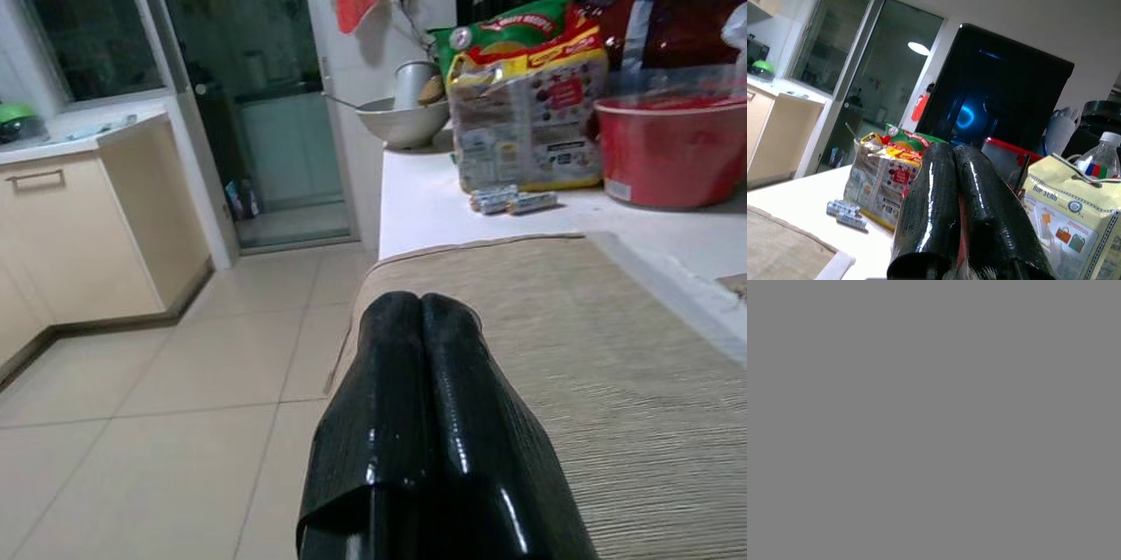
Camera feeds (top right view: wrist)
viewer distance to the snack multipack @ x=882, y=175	420 mm
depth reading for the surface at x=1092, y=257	297 mm
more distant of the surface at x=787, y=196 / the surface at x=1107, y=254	The surface at x=787, y=196
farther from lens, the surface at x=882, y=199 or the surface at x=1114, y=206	The surface at x=882, y=199
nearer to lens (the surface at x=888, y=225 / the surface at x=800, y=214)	The surface at x=800, y=214
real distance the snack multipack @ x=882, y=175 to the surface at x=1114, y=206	346 mm
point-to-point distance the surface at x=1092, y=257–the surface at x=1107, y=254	19 mm
